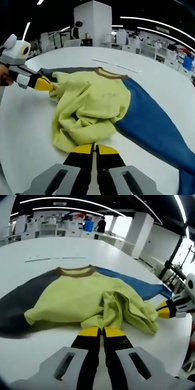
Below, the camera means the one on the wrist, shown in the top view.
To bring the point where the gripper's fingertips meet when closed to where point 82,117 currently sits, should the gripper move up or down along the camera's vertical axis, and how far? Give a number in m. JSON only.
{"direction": "up", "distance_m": 0.033}

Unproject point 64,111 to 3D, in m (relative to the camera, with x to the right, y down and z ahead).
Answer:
(-0.055, 0.024, 0.137)

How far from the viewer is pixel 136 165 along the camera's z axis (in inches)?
3.66

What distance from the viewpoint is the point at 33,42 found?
11.107 feet

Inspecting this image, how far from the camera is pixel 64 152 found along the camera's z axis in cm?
11.0

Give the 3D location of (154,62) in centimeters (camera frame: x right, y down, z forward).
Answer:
(48.6, -30.7, 58.1)

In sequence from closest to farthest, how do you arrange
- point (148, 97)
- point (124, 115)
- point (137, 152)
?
point (137, 152), point (124, 115), point (148, 97)

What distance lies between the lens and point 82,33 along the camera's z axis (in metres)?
2.46

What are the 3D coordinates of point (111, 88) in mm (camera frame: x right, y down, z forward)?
(41, -26, 240)

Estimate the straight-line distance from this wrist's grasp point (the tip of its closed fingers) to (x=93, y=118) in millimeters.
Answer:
37

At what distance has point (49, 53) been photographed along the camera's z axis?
1.13 metres

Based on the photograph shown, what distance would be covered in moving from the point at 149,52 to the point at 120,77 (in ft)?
6.82

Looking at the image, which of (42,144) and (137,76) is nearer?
(42,144)

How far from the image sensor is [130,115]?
0.16m

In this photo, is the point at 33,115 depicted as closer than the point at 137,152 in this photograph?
No

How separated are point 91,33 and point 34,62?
237.4 centimetres

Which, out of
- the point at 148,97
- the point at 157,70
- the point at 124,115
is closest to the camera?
the point at 124,115

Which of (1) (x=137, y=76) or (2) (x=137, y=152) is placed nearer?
(2) (x=137, y=152)

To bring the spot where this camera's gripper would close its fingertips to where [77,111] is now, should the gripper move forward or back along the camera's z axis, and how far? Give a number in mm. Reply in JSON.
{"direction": "forward", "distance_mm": 21}

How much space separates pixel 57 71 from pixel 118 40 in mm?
2406

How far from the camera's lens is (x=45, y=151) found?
10.6 cm

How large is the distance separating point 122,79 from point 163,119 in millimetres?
186

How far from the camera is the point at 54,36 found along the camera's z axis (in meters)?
4.11

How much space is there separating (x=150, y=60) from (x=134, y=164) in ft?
2.69

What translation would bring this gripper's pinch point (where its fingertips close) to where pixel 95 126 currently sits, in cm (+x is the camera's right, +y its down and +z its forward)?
(-0.8, -2.1, 0.2)

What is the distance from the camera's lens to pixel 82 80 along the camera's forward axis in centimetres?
18.7

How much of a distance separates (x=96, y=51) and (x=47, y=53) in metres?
0.94
